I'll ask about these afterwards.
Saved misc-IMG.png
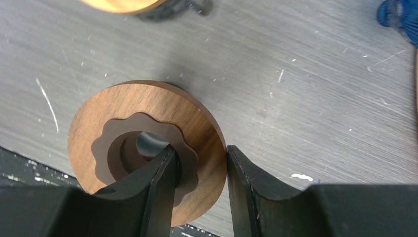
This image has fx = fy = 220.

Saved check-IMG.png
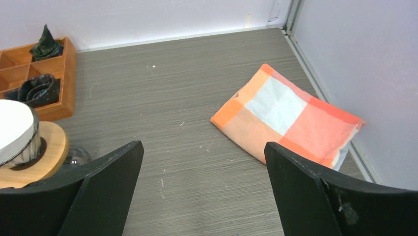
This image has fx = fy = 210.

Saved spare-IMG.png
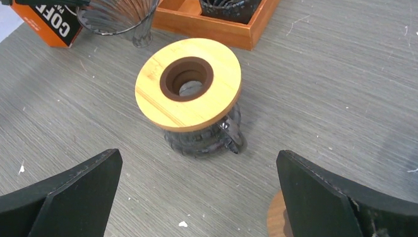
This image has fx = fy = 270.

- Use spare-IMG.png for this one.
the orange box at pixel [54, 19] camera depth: 49.6 cm.
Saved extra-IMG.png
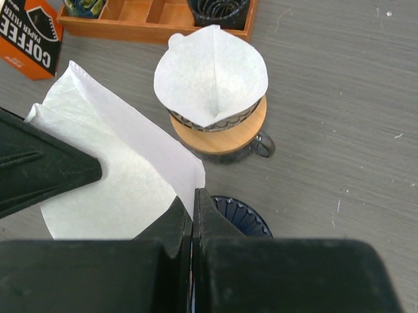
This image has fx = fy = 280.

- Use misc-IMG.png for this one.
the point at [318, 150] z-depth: 31.4 cm.
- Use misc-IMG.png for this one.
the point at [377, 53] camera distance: 27.8 cm.
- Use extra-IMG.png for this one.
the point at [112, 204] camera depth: 16.6 cm.
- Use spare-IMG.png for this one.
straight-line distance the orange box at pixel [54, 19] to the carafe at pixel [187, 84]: 34.6 cm.
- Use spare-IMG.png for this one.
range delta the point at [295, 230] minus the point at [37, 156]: -30.0 cm.
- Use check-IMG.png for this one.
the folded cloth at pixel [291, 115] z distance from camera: 44.4 cm.
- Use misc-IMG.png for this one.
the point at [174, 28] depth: 28.2 cm.
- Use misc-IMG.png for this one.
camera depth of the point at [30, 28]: 29.0 cm.
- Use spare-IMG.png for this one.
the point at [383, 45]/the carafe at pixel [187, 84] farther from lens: The point at [383, 45].
